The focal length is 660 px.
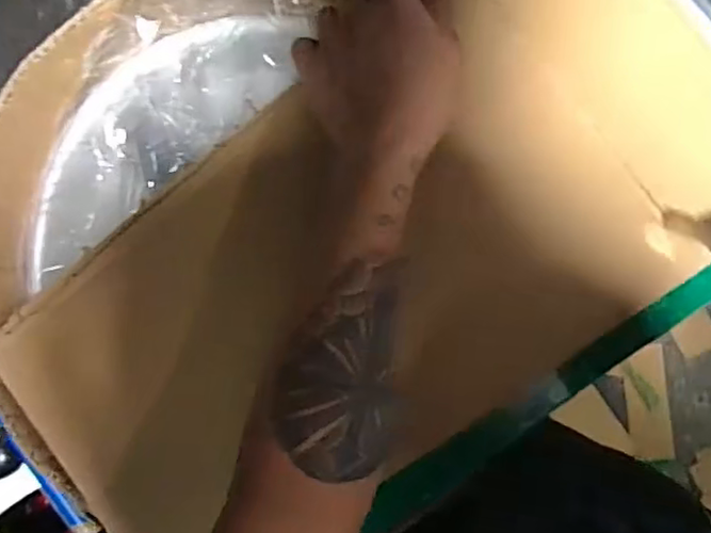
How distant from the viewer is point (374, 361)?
14.99 inches

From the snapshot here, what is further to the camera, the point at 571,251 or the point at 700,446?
the point at 700,446

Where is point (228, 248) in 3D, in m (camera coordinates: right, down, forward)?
(-0.092, -0.011, 0.470)

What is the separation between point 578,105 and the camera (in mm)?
439

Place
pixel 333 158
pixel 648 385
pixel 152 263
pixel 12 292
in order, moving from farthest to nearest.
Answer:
1. pixel 648 385
2. pixel 12 292
3. pixel 152 263
4. pixel 333 158

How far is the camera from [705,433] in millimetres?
1512

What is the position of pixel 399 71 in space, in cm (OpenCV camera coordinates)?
(2.3, -10.9, 39.2)

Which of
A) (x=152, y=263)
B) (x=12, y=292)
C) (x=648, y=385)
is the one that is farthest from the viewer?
(x=648, y=385)

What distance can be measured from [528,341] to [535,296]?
30mm

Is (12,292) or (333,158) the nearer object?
(333,158)

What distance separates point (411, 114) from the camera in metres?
0.388

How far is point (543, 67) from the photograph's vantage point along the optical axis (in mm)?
439

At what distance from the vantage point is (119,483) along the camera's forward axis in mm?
447

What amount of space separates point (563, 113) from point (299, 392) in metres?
0.245

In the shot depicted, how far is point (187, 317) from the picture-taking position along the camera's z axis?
461mm

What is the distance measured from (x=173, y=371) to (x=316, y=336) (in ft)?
0.468

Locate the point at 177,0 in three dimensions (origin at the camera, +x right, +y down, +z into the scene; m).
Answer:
(-0.129, -0.188, 0.481)

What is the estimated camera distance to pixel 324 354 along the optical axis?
36.7 centimetres

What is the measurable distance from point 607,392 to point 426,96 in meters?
1.259

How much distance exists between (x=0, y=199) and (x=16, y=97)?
0.076m

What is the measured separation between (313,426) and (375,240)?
0.111m

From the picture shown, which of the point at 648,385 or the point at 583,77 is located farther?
the point at 648,385

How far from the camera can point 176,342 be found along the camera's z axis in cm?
45.8
